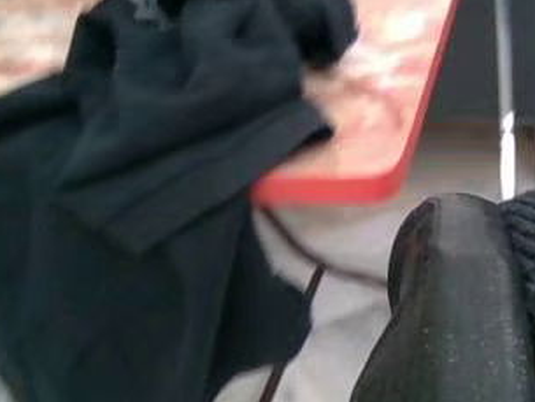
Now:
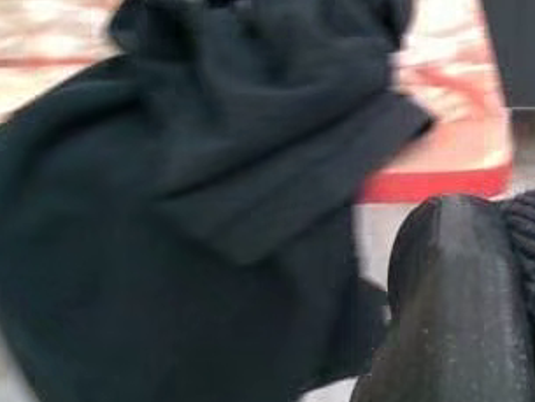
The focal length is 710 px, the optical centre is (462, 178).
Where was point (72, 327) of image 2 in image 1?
out of view
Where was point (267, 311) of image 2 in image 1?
[163, 297]
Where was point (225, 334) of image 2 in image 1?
[125, 316]
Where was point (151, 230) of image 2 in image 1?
[58, 218]
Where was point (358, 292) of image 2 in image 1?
[268, 287]
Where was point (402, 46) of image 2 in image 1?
[344, 59]
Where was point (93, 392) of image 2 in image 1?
[21, 361]
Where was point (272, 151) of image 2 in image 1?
[160, 152]
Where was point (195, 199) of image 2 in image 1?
[87, 191]
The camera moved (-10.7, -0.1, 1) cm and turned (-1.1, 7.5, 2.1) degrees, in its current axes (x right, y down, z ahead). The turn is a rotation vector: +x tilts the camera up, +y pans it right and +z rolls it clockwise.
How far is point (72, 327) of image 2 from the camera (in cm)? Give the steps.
Match in image 1: out of view, so can't triangulate
Depth by eye: about 32.8 cm
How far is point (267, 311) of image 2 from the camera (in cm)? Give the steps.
Match in image 1: (163, 297)
Lens distortion: small
Corrected for the turn = (163, 297) rotated by (1.1, -7.5, -2.1) degrees = (53, 304)
Disparity in x = 53 - 267 = -214 px
Pixels from centre = 53 - 462 = -409 px
Depth = (focal length * move right - pixels from centre * move ahead) / disparity = (710 * (-10.7) - (-409) * 1) / (-214) = (-7597 - (-409)) / (-214) = -7188 / (-214) = 33.6 cm
